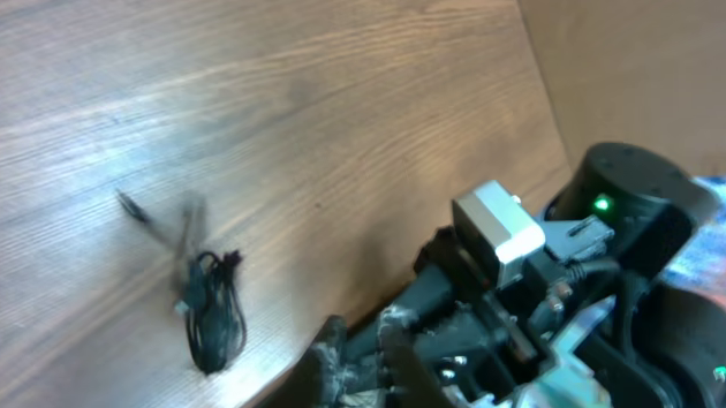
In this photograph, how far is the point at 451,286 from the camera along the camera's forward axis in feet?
0.701

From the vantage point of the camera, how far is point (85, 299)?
0.359m

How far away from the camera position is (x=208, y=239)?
418 millimetres

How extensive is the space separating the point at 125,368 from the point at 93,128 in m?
0.240

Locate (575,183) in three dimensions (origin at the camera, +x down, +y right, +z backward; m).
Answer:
(-0.012, 0.129, -0.225)

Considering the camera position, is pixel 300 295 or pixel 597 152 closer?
pixel 597 152

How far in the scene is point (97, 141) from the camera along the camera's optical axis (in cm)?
36.8

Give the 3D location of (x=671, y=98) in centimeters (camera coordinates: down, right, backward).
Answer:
(-17.8, 52.0, -61.9)

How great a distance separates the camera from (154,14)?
0.398 m

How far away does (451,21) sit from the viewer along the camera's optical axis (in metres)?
0.631

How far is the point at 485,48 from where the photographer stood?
26.56 inches

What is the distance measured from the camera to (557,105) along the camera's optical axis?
0.768 metres

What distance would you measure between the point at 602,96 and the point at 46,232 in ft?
2.807

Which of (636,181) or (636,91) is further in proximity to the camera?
(636,91)

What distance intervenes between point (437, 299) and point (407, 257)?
356 millimetres

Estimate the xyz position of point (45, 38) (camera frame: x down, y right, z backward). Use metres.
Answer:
(-0.155, -0.297, -0.350)

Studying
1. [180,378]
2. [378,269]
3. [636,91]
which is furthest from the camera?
[636,91]

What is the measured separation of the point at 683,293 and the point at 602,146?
105 millimetres

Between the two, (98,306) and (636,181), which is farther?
(98,306)

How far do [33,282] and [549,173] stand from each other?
816mm

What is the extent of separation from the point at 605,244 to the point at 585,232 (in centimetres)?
1.8

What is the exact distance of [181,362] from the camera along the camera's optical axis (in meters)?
0.400

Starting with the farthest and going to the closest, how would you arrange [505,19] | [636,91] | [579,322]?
[505,19] > [636,91] > [579,322]
